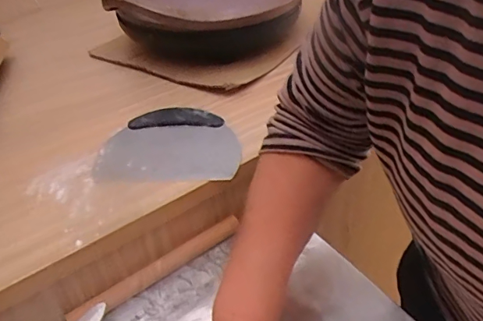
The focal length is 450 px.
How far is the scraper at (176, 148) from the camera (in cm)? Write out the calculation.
Opposite edges: (100, 148), (241, 148)
Real span: about 16.2 cm
Apparent span = 241 - 100 = 141 px
Depth = focal length * real span / apparent span = 450 * 16.2 / 141 = 51.7 cm
